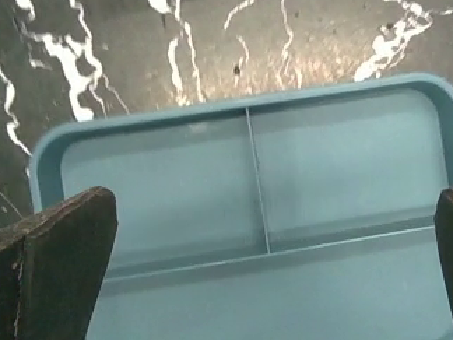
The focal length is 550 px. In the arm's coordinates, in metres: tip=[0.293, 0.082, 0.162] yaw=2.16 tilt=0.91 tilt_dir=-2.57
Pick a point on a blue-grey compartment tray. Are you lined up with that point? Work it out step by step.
Blue-grey compartment tray: at (262, 270)
Where the gripper would land if it went straight down: (277, 176)
Offset right in the picture ≈ -0.009 m
Offset up in the picture ≈ -0.051 m
Picture right, in the arm's axes = (cos(yaw), sin(yaw)) = (cos(2.16), sin(2.16)) = (-0.556, 0.831)
Picture up, in the arm's axes = (-sin(yaw), cos(yaw)) = (-0.831, -0.556)
Move = offset right * picture right + offset up * picture up = -0.009 * (-0.556, 0.831) + (-0.051) * (-0.831, -0.556) = (0.047, 0.021) m
New position = tip + move = (0.293, 0.082) + (0.047, 0.021) = (0.340, 0.103) m
Distance to move = sqrt(0.047^2 + 0.021^2) = 0.051 m
Lined up (within 0.02 m)? 0.051 >= 0.02, so no
